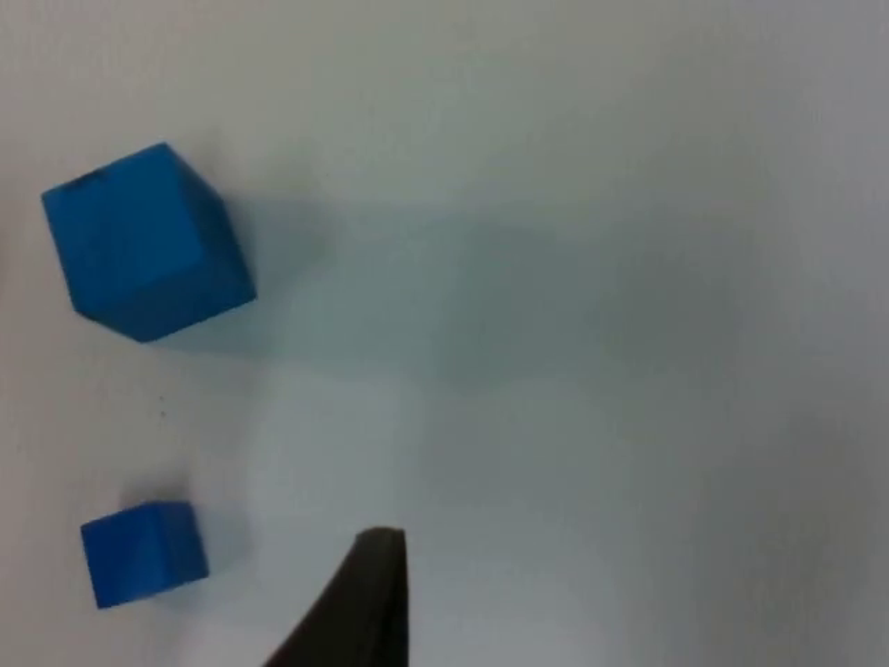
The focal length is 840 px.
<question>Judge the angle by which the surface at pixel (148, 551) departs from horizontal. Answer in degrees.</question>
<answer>4</answer>
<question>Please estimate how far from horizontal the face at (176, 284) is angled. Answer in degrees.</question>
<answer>89</answer>
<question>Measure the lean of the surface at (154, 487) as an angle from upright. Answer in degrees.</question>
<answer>90</answer>
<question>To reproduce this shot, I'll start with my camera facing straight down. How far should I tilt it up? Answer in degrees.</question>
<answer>17</answer>
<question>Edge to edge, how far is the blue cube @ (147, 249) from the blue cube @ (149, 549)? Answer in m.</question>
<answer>0.062</answer>
